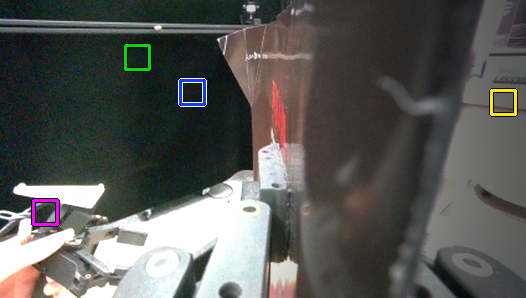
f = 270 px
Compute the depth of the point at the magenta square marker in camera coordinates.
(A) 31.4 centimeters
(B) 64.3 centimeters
(A)

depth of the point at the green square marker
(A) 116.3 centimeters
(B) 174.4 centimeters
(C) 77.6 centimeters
(A)

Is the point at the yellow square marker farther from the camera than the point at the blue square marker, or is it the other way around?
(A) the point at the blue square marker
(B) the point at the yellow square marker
(A)

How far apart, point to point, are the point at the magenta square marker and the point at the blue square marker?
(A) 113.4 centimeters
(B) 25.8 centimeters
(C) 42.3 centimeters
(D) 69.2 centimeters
(A)

